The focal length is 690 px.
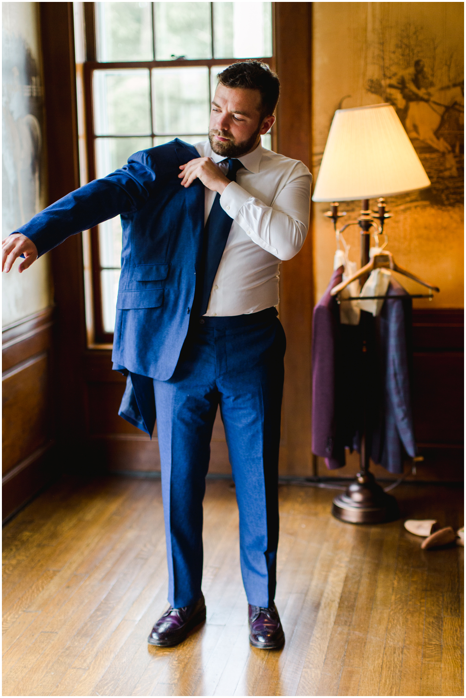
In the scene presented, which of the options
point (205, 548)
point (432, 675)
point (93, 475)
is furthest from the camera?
point (93, 475)

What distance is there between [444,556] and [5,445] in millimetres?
1867

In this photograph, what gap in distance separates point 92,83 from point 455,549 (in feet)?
8.71

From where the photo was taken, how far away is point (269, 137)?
329 centimetres

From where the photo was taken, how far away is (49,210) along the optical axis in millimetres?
1787

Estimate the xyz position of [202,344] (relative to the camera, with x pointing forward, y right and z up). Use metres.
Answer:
(2.03, -0.09, 0.01)

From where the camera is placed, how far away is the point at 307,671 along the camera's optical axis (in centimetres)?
201

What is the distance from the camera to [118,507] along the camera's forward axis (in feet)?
10.3

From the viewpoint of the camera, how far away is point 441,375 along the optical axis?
3.28 metres

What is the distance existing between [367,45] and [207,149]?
4.61ft

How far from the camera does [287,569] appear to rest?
2609 mm

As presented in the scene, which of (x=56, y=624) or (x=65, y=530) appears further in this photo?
(x=65, y=530)

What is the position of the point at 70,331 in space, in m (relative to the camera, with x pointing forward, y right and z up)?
(3.44, -0.81, 0.09)

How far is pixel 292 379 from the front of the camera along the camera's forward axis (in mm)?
3348

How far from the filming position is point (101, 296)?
3.50 meters

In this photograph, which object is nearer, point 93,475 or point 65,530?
point 65,530

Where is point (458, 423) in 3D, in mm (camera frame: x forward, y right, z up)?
(3297, 1082, -358)

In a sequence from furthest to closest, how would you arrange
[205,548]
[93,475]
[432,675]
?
[93,475], [205,548], [432,675]

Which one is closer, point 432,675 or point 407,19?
point 432,675

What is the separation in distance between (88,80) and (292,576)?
2.43 m

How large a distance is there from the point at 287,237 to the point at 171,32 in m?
1.85

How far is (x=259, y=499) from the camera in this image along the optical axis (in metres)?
2.13

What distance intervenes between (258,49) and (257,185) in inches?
59.0
